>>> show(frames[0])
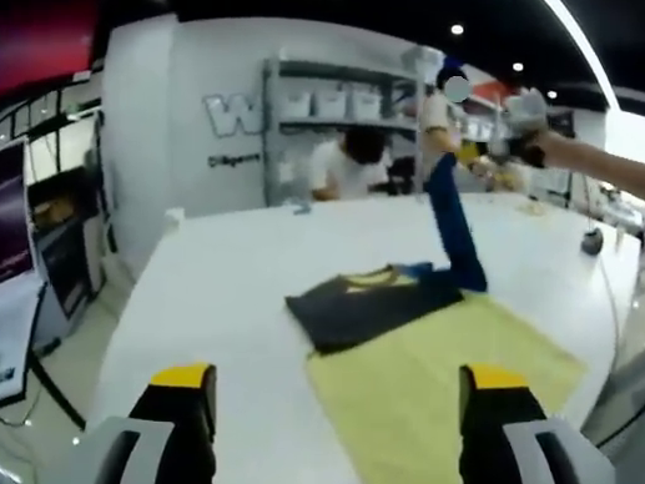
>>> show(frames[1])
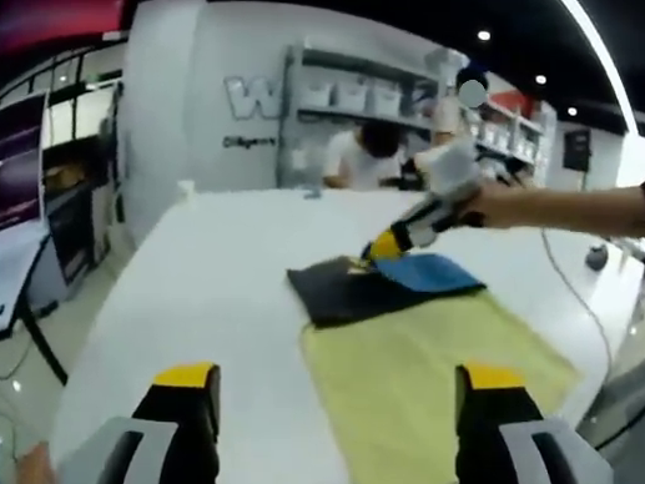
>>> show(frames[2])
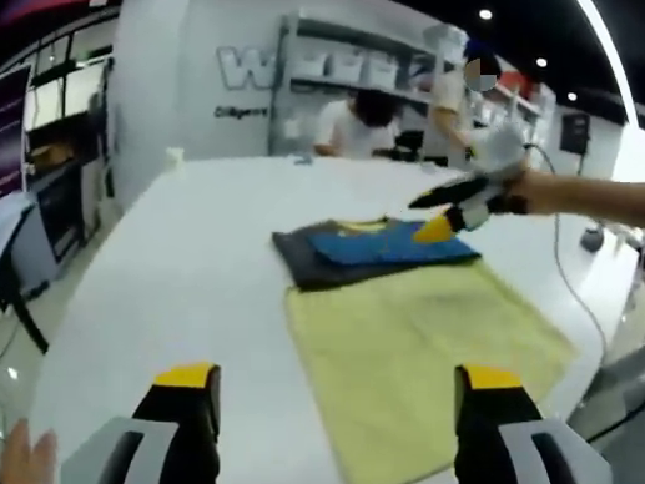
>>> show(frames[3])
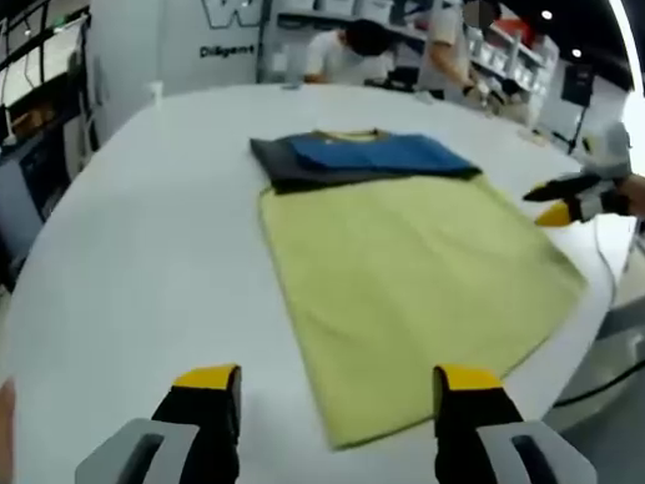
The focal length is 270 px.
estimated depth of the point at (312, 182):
0.31 meters.
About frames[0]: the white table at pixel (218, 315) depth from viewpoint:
0.42 meters.
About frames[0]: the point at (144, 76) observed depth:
1.68 meters.
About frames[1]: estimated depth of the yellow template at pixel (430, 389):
0.24 meters.
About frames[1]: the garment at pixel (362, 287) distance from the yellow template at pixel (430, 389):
0.21 meters.
